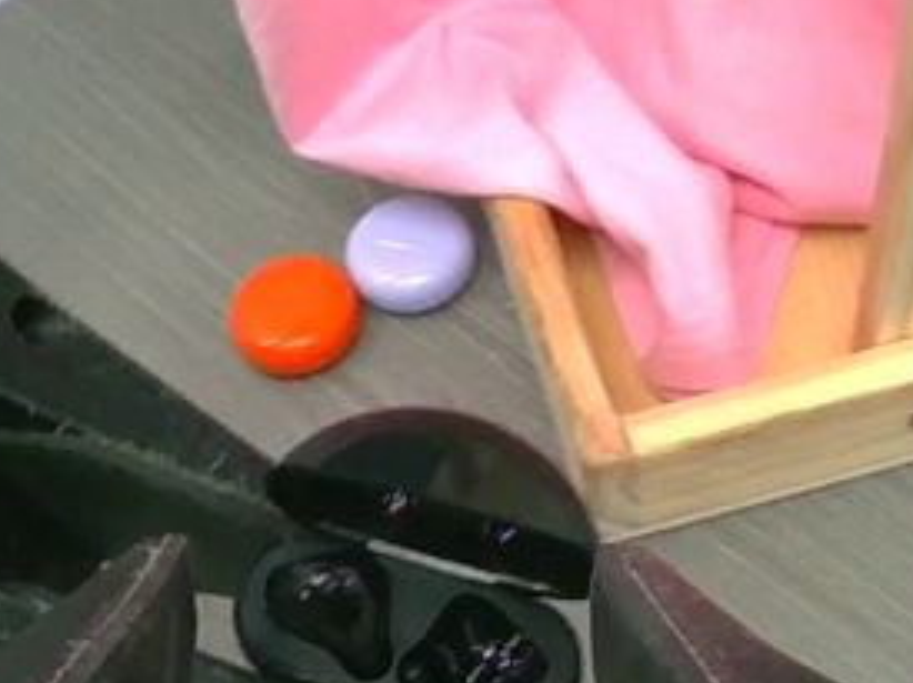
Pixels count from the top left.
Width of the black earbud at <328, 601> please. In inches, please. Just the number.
0.6
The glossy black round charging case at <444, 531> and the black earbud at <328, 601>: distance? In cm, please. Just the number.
1.8
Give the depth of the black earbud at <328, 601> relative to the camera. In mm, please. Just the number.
174
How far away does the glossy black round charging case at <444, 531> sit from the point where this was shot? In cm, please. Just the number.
17.3
